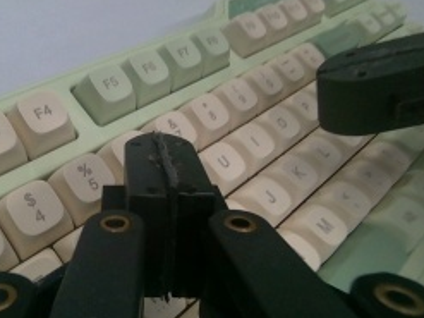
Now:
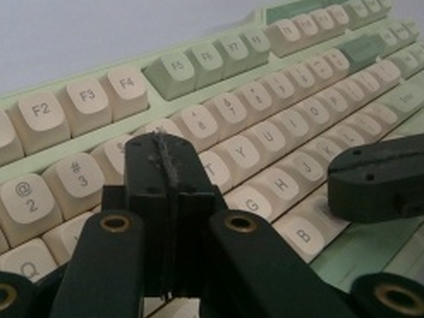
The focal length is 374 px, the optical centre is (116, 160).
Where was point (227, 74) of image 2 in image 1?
[177, 85]
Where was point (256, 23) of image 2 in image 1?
[216, 18]
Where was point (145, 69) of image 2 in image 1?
[74, 88]
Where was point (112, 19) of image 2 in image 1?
[55, 23]
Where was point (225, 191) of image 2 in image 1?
hidden
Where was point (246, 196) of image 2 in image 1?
hidden
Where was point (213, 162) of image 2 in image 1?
hidden
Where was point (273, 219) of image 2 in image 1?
hidden
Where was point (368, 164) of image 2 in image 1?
moved
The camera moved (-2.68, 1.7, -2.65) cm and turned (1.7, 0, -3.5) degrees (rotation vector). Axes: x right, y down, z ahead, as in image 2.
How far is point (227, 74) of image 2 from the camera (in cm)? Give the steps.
In image 1: (177, 85)
Lens distortion: small
Corrected for the turn = (177, 85) rotated by (-1.7, 0, 3.5) degrees = (181, 100)
Parallax in x = 181 - 227 = -46 px
Pixels from centre = 181 - 116 = 65 px
Depth = (focal length × move right - pixels from centre × move ahead) / parallax = (374 × (-2.68) - 65 × (-2.65)) / (-46) = (-1002.32 - (-172.25)) / (-46) = -830.07 / (-46) = 18.0 cm
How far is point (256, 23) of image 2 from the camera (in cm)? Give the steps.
In image 1: (216, 18)
Lens distortion: small
Corrected for the turn = (216, 18) rotated by (-1.7, 0, 3.5) degrees = (223, 37)
Parallax in x = 223 - 256 = -33 px
Pixels from centre = 223 - 116 = 107 px
Depth = (focal length × move right - pixels from centre × move ahead) / parallax = (374 × (-2.68) - 107 × (-2.65)) / (-33) = (-1002.32 - (-283.55)) / (-33) = -718.77 / (-33) = 21.8 cm
